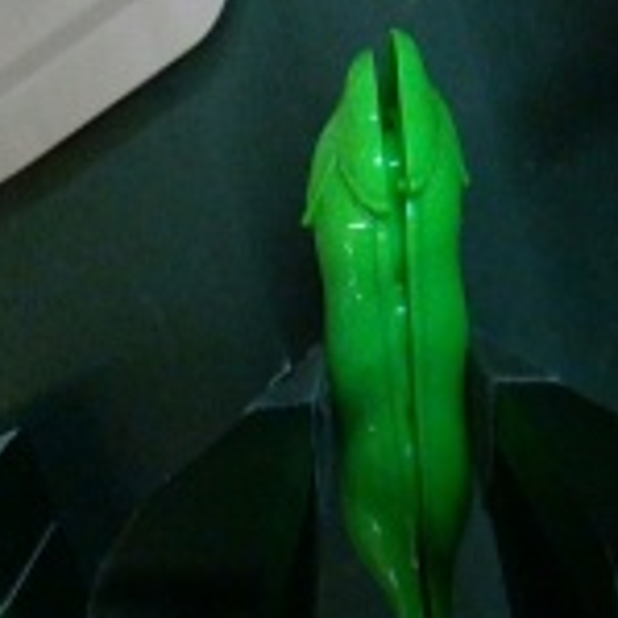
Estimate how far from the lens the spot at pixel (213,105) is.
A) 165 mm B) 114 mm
A

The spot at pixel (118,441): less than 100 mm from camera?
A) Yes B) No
B

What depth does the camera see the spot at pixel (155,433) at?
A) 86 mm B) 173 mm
B

